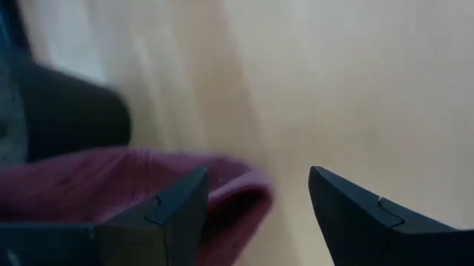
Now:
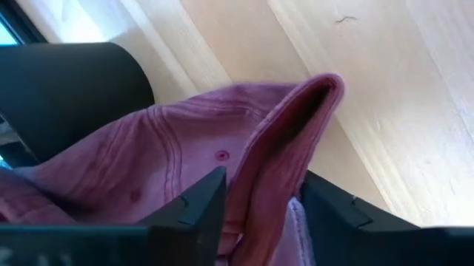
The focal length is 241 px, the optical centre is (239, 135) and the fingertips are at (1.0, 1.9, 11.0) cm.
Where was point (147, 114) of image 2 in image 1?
[134, 154]
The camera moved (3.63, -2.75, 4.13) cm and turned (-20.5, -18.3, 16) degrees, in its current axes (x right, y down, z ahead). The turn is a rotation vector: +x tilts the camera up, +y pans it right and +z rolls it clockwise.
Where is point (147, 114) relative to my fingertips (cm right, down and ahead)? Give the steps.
In image 1: (134, 154)
Lens distortion: small
With the camera's turn undone = (134, 154) rotated by (20.5, 18.3, -16) degrees = (212, 85)
Shift in x = 212 − 147 = 65 px
Pixels from centre = 212 − 239 = -27 px
Depth = (focal length × move right − pixels from centre × move ahead) ÷ shift = (241 × 3.63 − (-27) × 4.13) ÷ 65 = (874.83 − (-111.51)) ÷ 65 = 986.34 ÷ 65 = 15.2 cm
Right of the camera = (x − centre x) × depth ÷ focal length = (147 − 239) × 15.2 ÷ 241 = -5.8 cm
Down from the camera = (y − centre y) × depth ÷ focal length = (114 − 135) × 15.2 ÷ 241 = -1.3 cm
From the fingertips = (right, down, depth) − fingertips = (-5.8, -1.3, 15.2) − (1.0, 1.9, 11.0) = (-6.8, -3.2, 4.2) cm
Between the fingers? no
